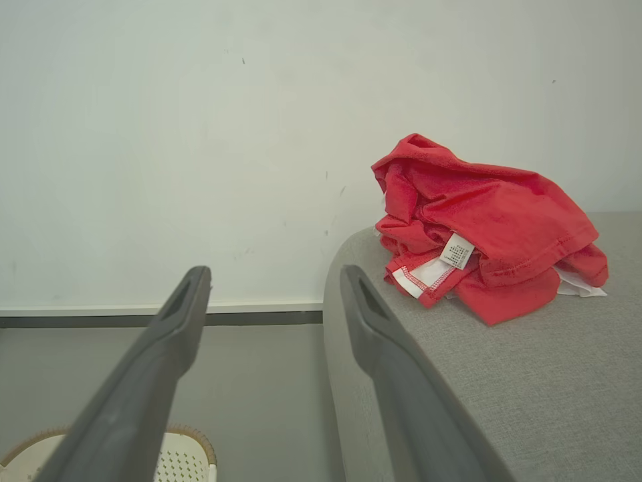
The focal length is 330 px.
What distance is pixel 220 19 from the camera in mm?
543

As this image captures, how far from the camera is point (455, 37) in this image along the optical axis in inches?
22.60

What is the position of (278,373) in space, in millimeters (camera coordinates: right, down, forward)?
(-88, 279, 669)

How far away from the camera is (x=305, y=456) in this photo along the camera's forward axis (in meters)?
0.517

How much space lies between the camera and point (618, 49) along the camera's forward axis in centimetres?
58.9

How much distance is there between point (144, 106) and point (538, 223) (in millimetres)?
627

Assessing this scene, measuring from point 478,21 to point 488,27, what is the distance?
0.064 feet

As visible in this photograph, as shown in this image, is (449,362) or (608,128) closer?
(449,362)

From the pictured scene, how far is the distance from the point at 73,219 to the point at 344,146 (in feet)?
1.934

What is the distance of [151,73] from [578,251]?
2.174 feet

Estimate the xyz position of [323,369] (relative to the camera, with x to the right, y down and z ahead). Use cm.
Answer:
(0.6, 27.2, 68.0)

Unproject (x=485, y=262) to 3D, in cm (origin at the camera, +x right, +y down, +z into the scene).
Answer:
(15.2, 2.1, 31.8)

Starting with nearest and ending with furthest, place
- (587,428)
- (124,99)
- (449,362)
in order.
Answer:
1. (587,428)
2. (449,362)
3. (124,99)

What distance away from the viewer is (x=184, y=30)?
0.545m

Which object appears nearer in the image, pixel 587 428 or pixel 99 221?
pixel 587 428

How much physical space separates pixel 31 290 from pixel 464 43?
1.048m

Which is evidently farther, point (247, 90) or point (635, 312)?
point (247, 90)

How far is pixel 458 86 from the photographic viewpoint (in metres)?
0.606

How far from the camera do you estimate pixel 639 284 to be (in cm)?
35.3

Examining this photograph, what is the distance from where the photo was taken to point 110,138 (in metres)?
0.601

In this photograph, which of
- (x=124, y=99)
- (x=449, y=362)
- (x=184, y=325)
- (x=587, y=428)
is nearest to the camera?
(x=184, y=325)

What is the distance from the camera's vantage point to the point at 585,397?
0.244 meters

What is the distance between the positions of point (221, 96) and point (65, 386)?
2.199 ft
